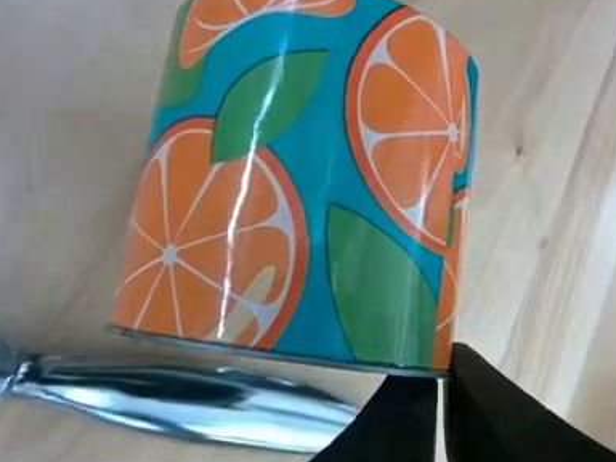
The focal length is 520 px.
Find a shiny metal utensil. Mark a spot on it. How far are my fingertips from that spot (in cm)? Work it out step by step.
Where the fingertips would meet: at (435, 364), depth: about 11.0 cm
Shiny metal utensil: at (183, 401), depth: about 13.3 cm
Ahead = object depth - fingertip depth = 13.3 - 11.0 = 2.3 cm
Right of the fingertips: about -6.2 cm
Down from the fingertips: about 1.4 cm
Total distance = sqrt(ahead^2 + right^2 + down^2) = sqrt(2.3^2 + (-6.2)^2 + 1.4^2) = 6.8 cm
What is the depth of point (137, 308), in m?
0.079
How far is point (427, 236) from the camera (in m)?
0.086
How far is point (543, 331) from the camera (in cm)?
21.3
